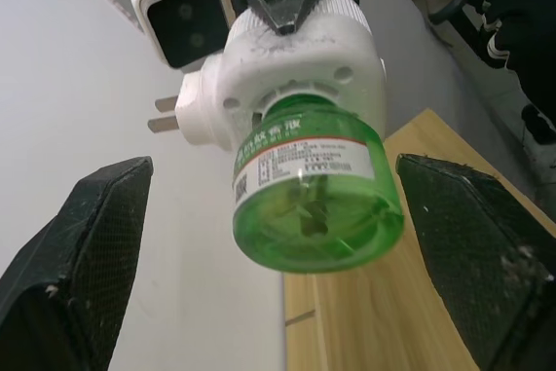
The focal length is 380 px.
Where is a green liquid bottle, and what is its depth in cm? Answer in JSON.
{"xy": [318, 204], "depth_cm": 8.4}
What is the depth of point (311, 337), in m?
0.425
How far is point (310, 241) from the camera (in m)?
0.093
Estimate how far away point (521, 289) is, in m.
0.059
